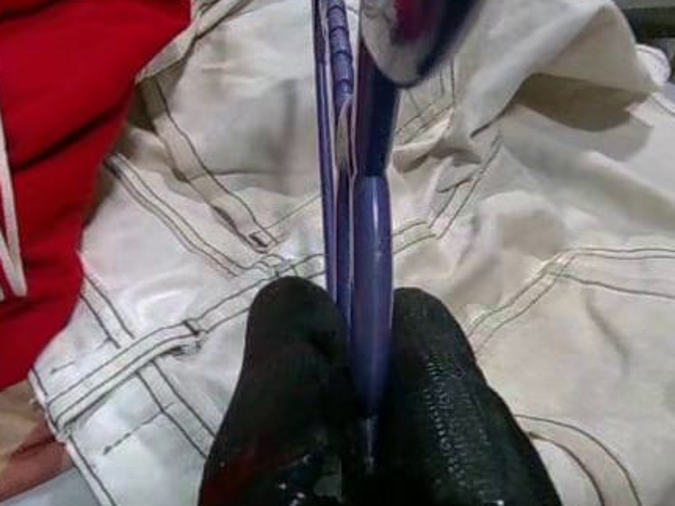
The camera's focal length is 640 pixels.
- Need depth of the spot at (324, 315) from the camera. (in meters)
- Somewhere near 0.079 meters.
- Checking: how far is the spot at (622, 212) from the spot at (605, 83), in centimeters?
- Roughly 8.3 centimeters in a straight line.
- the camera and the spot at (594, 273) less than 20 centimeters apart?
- Nope.
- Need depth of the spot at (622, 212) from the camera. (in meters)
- Maybe 0.309 meters.
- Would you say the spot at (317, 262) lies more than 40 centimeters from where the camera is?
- Nope.
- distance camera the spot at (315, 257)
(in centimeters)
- Looks like 22.8 centimeters.
